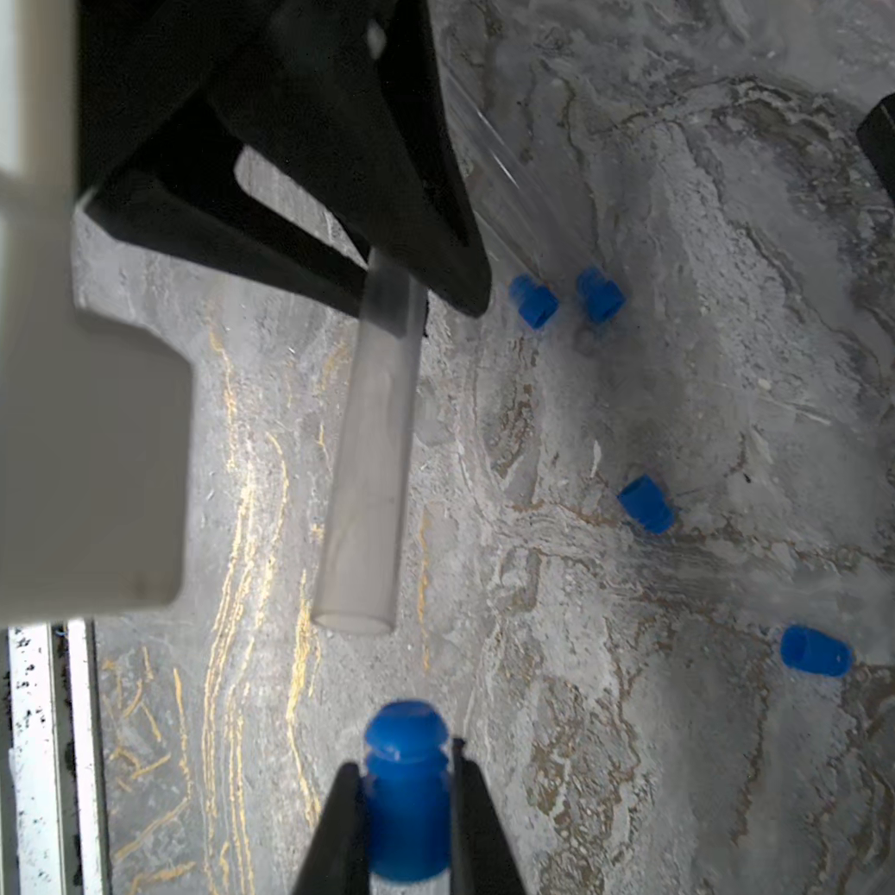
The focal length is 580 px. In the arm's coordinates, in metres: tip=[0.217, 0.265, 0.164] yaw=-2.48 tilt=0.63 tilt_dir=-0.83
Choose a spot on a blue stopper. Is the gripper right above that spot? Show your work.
Blue stopper: pixel (408, 810)
Going straight down, the gripper lands at: (428, 802)
Offset right in the image ≈ -0.003 m
Offset up in the image ≈ 0.003 m
Image right, in the arm's axes = (cos(yaw), sin(yaw)) = (cos(-2.48), sin(-2.48)) = (-0.789, -0.614)
Image up, in the arm's axes = (-sin(yaw), cos(yaw)) = (0.614, -0.789)
Move = offset right × image right + offset up × image up = -0.003 × (-0.789, -0.614) + 0.003 × (0.614, -0.789) = (0.004, -0.001) m
Goal = tip + move = (0.217, 0.265) + (0.004, -0.001) = (0.221, 0.264) m
Distance to move = √(0.004² + (-0.001)²) = 0.004 m
Lined up (within 0.02 m)? 0.004 < 0.02, so yes
